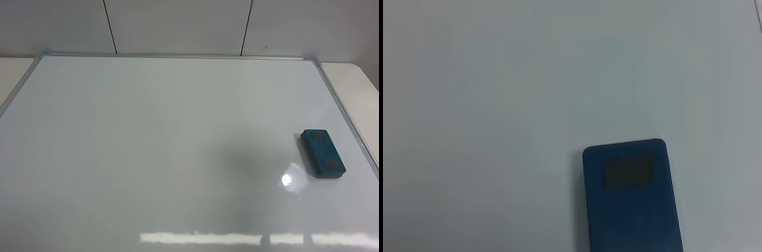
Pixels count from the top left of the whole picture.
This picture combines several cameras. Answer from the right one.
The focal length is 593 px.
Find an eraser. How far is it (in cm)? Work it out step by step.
Location: (635, 225)
Endpoints: (589, 235), (679, 227)
Size in pixels = √((679 - 589)² + (235 - 227)²) = 90 px
Real size ≈ 5.3 cm
Distance = focal length × real size / size in pixels = 593 × 5.3 / 90 = 34.9 cm
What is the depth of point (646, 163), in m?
0.368
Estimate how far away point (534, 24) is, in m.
0.462
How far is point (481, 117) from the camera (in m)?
0.429
